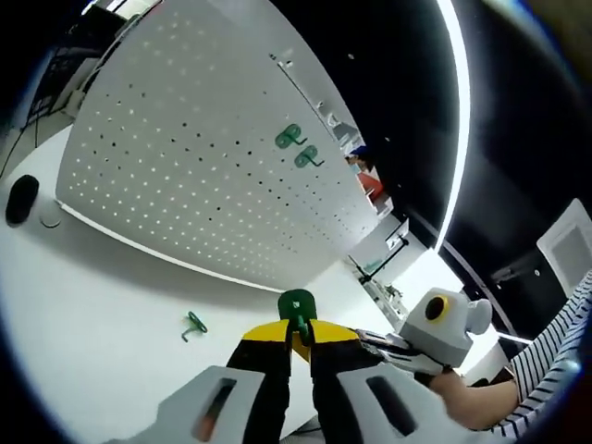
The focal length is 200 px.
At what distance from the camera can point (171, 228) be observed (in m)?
0.283

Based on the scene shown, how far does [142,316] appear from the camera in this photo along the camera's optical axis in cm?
19.4

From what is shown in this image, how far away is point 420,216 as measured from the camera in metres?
4.025

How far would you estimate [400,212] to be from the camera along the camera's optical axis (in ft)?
15.161

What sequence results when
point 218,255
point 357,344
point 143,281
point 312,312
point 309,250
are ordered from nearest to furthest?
1. point 357,344
2. point 312,312
3. point 143,281
4. point 218,255
5. point 309,250

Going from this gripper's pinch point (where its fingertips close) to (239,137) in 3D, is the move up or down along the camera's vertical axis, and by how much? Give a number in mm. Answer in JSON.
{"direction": "up", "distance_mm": 178}

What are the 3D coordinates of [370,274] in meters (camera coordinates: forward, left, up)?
(2.103, -0.833, -0.525)

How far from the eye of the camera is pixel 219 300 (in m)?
0.362

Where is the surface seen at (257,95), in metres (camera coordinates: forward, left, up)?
(0.214, 0.054, 0.177)

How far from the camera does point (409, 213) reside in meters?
4.338

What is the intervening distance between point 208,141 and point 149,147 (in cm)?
8.7

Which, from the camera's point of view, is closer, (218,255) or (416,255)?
(218,255)

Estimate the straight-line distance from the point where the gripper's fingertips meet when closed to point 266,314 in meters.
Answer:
0.369

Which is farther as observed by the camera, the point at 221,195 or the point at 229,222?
the point at 229,222

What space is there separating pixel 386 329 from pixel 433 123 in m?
2.582

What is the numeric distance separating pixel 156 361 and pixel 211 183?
27.3cm

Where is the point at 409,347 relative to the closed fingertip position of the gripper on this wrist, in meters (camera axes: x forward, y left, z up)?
(0.011, -0.106, -0.060)

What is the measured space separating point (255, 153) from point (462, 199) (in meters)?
3.637

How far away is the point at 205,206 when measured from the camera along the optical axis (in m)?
0.291

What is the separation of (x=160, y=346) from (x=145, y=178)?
23.9cm

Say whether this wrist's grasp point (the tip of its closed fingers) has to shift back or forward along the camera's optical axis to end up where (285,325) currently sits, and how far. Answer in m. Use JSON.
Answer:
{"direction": "back", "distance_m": 0.026}

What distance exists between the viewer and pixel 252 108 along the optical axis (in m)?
0.224

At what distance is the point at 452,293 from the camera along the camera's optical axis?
5.11 inches

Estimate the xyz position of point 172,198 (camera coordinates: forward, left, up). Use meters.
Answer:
(0.253, 0.192, 0.046)

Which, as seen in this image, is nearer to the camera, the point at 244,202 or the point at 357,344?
the point at 357,344

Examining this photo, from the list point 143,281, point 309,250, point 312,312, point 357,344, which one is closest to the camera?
point 357,344

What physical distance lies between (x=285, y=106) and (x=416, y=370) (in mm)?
331
